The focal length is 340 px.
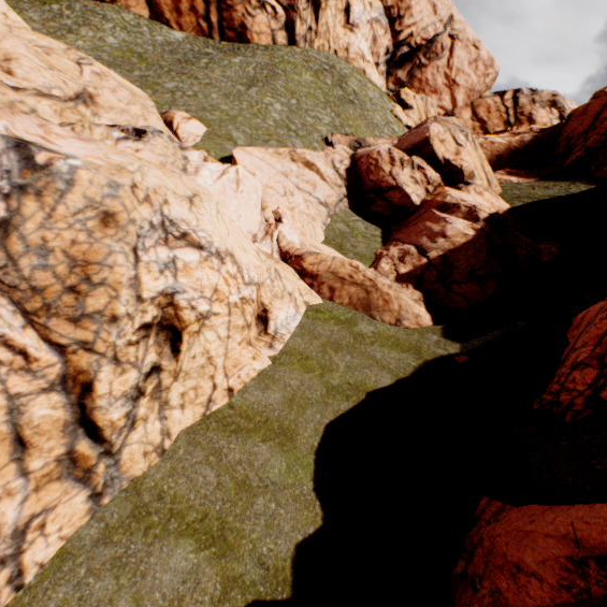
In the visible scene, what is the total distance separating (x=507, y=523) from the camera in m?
8.04

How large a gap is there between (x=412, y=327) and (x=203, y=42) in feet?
129

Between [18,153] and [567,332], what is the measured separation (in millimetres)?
16788

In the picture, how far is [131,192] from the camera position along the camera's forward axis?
8.34m

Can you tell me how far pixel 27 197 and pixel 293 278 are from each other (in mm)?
10158

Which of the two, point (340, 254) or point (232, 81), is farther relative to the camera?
point (232, 81)

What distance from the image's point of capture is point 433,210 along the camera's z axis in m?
21.8

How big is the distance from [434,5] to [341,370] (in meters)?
67.1

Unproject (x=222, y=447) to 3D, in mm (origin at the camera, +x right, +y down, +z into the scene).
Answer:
(-2339, 4194, 10343)

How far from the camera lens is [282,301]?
561 inches

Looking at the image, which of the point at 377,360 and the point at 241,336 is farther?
the point at 377,360

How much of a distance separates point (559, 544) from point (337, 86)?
42.9 meters

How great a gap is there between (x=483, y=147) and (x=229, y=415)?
4168 centimetres

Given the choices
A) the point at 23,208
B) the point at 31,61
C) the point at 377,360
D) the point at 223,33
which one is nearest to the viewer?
the point at 23,208

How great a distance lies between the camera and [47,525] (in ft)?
25.9

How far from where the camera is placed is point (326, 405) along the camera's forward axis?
12.0 metres

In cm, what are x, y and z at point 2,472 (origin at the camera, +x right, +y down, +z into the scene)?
(-594, 332, 715)

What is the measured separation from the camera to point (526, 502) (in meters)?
8.20

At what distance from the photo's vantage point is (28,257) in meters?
7.67

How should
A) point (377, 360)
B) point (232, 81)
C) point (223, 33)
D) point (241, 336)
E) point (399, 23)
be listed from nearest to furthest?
point (241, 336)
point (377, 360)
point (232, 81)
point (223, 33)
point (399, 23)

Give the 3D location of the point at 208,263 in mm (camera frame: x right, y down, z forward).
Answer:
(-2709, -1164, 9962)

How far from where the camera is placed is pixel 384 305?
15.8 metres

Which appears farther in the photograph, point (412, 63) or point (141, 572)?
point (412, 63)
